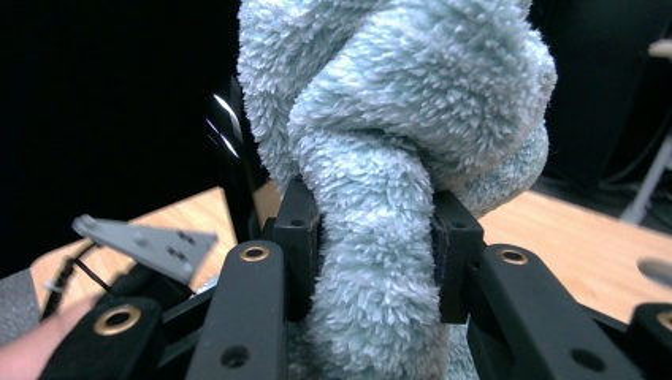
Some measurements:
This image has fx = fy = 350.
[request] Can you estimate how far the surface at (164, 157) is from the surface at (332, 219)?
[reply] 1.292 metres.
[request] How much distance separates the camera from the cloth at (397, 119)?
[reply] 0.077 metres.
